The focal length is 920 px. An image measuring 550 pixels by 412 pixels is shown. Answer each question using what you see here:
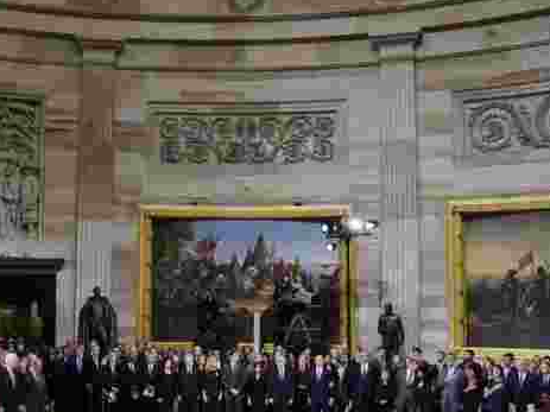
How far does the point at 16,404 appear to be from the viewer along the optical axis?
14.2 metres

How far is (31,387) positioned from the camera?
14639 mm

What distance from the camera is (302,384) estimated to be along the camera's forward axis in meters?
18.0

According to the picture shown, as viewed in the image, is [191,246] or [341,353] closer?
[341,353]

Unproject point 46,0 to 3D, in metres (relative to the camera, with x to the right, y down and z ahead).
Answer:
(-5.76, -5.21, 22.77)

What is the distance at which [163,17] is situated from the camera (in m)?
23.6

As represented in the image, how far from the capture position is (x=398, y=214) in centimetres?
2249

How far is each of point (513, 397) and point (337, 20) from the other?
11.1 metres

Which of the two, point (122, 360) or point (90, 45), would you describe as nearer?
point (122, 360)

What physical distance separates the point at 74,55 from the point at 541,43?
1113 cm

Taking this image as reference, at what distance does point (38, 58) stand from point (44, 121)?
1.59 m

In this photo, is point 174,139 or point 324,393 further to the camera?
point 174,139

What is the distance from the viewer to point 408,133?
22.7 meters

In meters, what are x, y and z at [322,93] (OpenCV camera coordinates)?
(1.17, -2.86, 23.62)

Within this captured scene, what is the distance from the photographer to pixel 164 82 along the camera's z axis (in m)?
23.7

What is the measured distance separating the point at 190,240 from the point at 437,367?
24.5 feet

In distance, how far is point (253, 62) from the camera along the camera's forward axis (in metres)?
23.8

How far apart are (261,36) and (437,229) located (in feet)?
21.6

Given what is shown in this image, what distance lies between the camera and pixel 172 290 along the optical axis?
74.4ft

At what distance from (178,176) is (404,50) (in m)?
6.36

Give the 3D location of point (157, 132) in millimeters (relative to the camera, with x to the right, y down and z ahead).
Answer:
(-3042, -1906, 23538)
